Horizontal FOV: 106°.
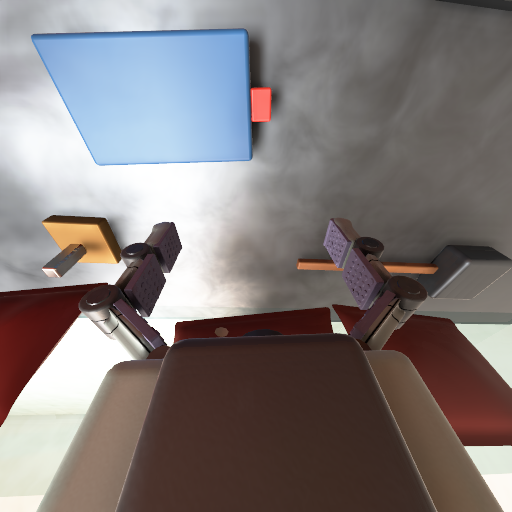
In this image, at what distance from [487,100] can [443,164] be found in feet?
0.198

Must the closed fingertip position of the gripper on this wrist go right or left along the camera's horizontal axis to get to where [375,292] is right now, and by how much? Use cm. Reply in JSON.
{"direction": "right", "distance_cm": 5.9}

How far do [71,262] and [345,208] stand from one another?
1.191ft

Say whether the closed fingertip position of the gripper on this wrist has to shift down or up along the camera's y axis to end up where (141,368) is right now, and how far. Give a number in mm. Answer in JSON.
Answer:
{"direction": "down", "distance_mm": 44}

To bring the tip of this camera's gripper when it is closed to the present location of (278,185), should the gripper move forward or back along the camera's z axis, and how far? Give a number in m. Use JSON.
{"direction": "forward", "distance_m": 0.102}

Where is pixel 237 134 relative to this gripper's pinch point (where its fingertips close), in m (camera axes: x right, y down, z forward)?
(-0.015, -0.097, 0.041)

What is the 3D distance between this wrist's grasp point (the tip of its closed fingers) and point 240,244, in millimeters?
160

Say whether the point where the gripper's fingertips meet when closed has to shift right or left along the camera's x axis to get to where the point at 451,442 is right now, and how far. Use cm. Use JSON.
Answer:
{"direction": "right", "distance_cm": 3.9}

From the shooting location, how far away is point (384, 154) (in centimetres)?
22.1

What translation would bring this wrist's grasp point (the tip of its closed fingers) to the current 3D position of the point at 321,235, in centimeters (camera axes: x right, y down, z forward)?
(10.2, -1.4, 15.2)

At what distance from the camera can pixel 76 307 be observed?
234 mm

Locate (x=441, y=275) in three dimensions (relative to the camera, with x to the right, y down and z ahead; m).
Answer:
(0.301, 0.032, 0.311)

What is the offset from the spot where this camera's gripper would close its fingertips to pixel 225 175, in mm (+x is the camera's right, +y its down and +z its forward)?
(-35, -80, 92)

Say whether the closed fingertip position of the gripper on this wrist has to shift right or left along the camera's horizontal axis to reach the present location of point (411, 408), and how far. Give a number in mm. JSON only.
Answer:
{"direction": "right", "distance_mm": 35}

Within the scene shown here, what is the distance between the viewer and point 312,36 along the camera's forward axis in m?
0.161

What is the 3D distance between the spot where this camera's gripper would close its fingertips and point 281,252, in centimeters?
17.7

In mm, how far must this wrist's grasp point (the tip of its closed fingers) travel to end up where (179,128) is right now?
126

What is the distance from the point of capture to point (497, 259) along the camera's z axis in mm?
281

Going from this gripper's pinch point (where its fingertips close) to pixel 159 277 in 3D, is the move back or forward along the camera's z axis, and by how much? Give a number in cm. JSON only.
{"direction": "back", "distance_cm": 3.0}

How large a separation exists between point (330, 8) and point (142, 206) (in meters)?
0.267
